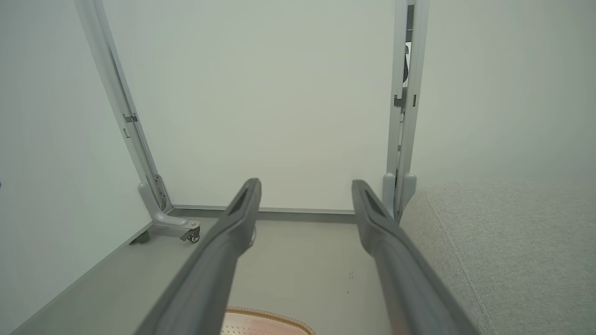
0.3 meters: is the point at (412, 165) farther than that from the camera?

Yes.

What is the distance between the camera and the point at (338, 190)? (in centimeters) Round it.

That's 85 centimeters.

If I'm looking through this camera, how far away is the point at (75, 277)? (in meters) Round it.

Maybe 0.66 meters.

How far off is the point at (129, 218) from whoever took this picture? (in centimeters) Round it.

It's roughly 83 centimeters from the lens.

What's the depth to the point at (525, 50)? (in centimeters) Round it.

Maybe 57 centimeters.

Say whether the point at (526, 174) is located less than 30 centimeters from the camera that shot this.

No.

